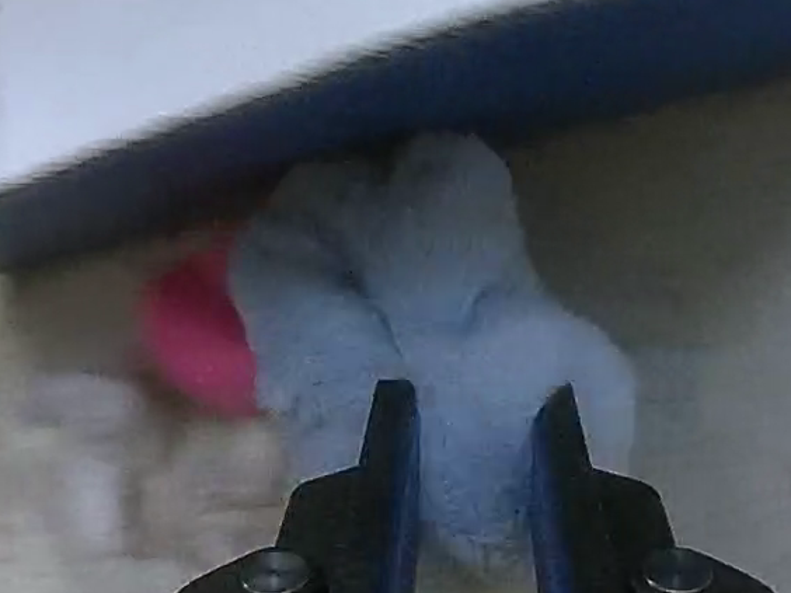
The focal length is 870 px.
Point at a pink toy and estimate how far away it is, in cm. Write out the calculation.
Position in the image: (195, 335)
Edge pixels: (180, 258), (210, 414)
Size in the image = sqrt((210 - 180)**2 + (414 - 258)**2) = 159 px
Physical size ~ 3.7 cm
Depth = focal length * physical size / size in the image = 870 * 3.7 / 159 = 20.2 cm
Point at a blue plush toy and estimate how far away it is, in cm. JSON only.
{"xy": [427, 286], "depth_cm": 13.3}
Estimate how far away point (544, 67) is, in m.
0.111
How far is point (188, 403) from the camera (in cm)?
23.7
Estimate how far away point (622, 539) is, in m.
0.087
